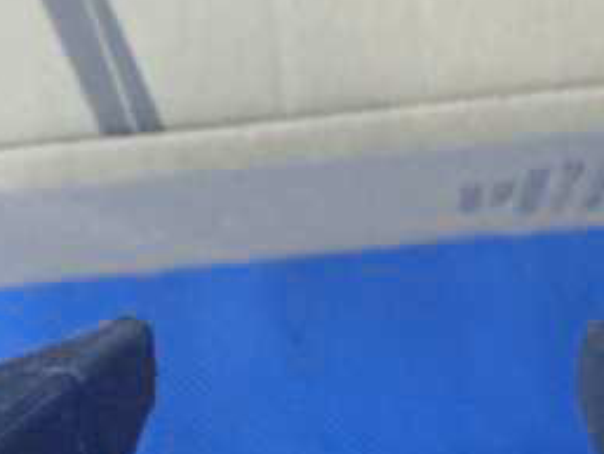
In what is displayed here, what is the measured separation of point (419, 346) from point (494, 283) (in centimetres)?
1.7

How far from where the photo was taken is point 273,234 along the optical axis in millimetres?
247

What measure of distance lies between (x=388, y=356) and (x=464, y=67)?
0.253 feet

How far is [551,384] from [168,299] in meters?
0.068

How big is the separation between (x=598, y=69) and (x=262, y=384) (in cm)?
9.3

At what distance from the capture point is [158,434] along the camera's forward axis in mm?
263

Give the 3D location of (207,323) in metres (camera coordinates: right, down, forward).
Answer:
(-0.016, 0.017, 0.266)

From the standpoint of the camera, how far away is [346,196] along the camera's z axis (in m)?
0.225

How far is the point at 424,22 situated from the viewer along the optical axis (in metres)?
0.201

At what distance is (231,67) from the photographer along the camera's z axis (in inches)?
7.91

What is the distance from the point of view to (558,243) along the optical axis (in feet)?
0.867

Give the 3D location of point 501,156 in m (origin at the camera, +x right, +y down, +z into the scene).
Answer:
(0.027, -0.010, 0.210)

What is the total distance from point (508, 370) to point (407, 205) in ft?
0.143

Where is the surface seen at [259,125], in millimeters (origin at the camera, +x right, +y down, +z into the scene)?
(-5, -13, 201)

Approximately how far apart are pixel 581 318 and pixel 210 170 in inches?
3.45

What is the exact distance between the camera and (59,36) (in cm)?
20.2

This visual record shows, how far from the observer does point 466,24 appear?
0.200m

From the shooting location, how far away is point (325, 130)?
20.1 centimetres
